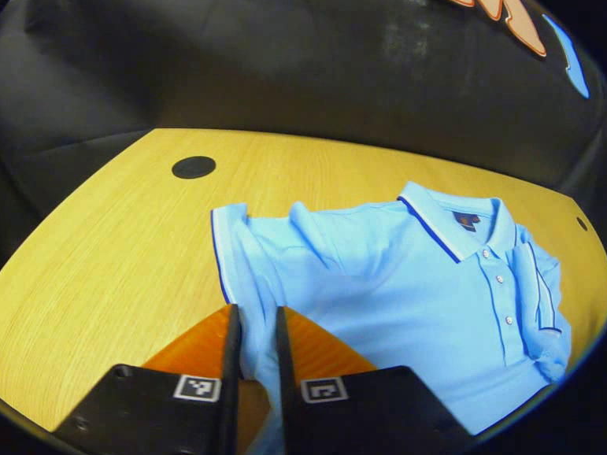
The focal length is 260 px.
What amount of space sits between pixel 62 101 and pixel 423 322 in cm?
57.4

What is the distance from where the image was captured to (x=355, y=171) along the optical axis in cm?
30.8

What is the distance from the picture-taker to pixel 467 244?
226 mm

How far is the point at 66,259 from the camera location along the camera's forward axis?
14.6cm

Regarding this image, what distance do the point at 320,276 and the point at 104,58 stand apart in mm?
428

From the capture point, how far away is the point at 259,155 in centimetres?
30.0

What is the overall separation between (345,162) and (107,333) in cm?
33.0

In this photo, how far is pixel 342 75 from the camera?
0.28 meters

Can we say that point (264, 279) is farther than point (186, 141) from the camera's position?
No

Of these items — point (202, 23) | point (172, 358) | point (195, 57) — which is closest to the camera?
point (172, 358)

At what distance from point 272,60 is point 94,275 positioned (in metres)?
0.34

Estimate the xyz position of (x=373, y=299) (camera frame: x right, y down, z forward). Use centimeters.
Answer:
(5.3, 6.1, 17.6)

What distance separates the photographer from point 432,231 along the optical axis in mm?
235

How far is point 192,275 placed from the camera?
172mm

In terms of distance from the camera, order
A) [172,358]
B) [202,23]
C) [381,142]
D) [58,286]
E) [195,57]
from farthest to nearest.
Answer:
[381,142] → [195,57] → [202,23] → [58,286] → [172,358]

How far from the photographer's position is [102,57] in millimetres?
190

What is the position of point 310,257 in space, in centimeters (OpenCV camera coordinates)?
(0.6, 2.6, 19.4)

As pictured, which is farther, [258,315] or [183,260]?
[183,260]

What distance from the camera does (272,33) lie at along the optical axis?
0.22 meters

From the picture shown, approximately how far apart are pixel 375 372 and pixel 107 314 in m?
0.17

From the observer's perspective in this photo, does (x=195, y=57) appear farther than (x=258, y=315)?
Yes

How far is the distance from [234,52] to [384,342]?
37.9 cm

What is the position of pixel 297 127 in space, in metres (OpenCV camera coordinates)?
(-0.005, -0.167, 0.348)
